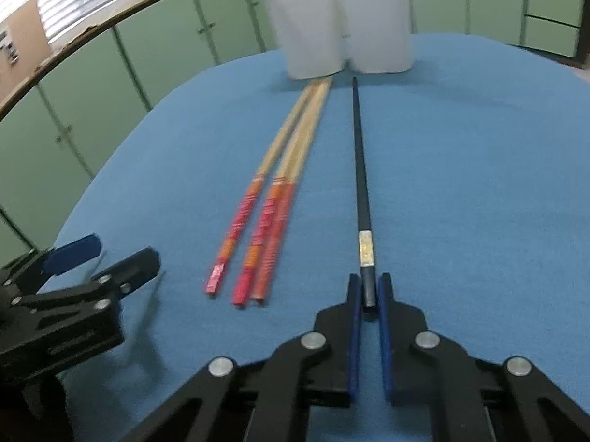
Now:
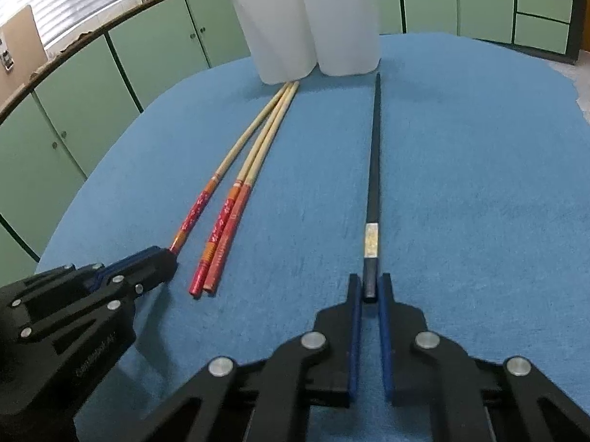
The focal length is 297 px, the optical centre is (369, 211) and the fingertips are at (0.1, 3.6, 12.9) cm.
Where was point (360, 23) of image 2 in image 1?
[396, 19]
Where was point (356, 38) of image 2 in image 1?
[391, 34]
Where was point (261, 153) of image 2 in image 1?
[304, 150]
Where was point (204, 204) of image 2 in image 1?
[252, 205]
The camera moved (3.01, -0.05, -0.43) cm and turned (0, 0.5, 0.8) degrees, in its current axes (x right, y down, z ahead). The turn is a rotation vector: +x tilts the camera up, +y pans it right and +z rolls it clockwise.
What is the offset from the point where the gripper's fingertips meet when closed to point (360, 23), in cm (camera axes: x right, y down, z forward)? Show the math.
Match in image 1: (396, 19)
Lens distortion: too large to triangulate
Depth: about 24.9 cm
Right of the camera: about -0.8 cm
Down from the camera: about -18.5 cm
Offset = (right, down, depth) - fingertips = (-0.8, -18.5, 24.9) - (0.1, 3.6, 12.9) = (-0.9, -22.1, 12.0) cm
Between the fingers? no
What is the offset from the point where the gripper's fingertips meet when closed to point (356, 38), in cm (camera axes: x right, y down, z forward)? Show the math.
Match in image 1: (391, 34)
Lens distortion: too large to triangulate
Depth: about 26.1 cm
Right of the camera: about -1.2 cm
Down from the camera: about -17.4 cm
Offset = (right, down, depth) - fingertips = (-1.2, -17.4, 26.1) - (0.1, 3.6, 12.9) = (-1.3, -21.0, 13.2) cm
Between the fingers? no
